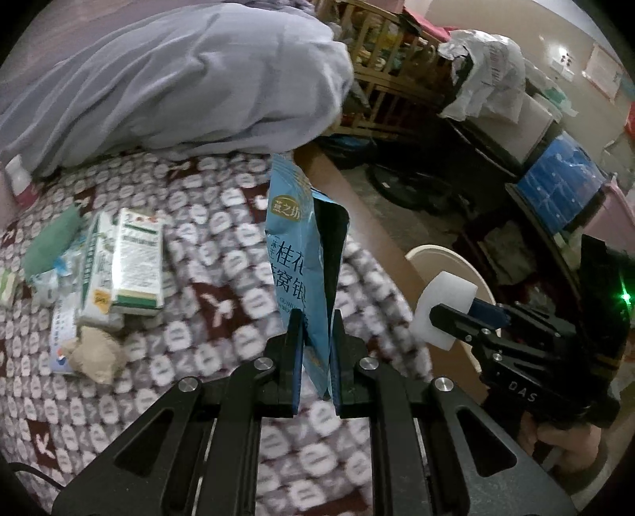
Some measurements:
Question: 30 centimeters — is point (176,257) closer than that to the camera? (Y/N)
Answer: Y

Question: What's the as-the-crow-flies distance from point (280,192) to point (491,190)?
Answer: I'd say 133.3 centimeters.

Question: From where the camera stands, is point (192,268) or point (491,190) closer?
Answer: Pretty sure it's point (192,268).

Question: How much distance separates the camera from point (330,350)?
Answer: Point (330,350) sits about 9.7 centimeters away.

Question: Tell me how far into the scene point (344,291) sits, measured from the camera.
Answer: Somewhere near 23.8 centimeters.

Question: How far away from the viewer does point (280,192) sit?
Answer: It's about 10.4 centimeters away.

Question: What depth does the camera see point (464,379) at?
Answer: Roughly 21.7 centimeters.

